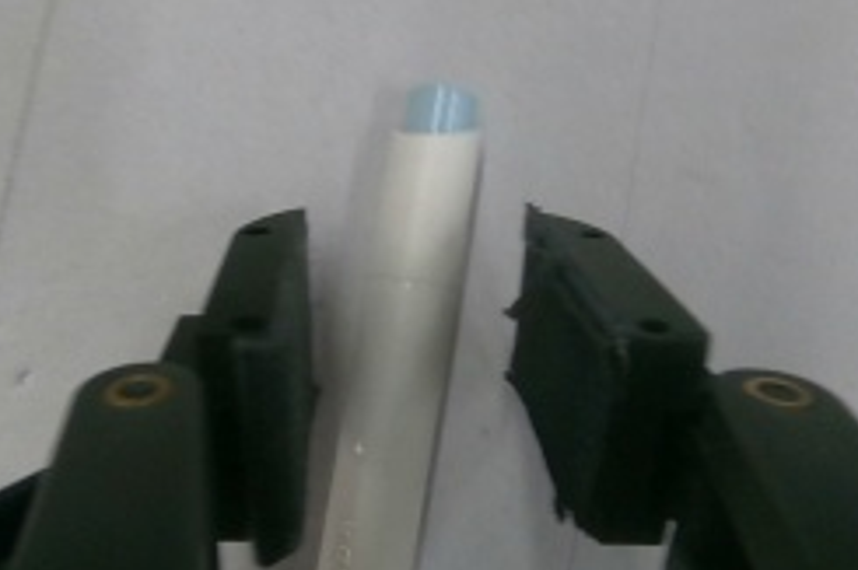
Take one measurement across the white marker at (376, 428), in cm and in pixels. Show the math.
Physical size ≈ 1.3 cm
Edges: (341, 422), (434, 438)
Size in pixels = √((434 - 341)² + (438 - 422)²) = 94 px
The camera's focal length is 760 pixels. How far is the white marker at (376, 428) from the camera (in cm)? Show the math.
Distance = focal length · physical size / size in pixels = 760 · 1.3 / 94 = 10.5 cm
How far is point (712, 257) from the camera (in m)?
0.115
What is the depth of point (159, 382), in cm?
7.3
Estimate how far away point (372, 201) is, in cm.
11.4
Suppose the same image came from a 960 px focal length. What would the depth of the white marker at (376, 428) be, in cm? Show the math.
Distance = focal length · physical size / size in pixels = 960 · 1.3 / 94 = 13.3 cm
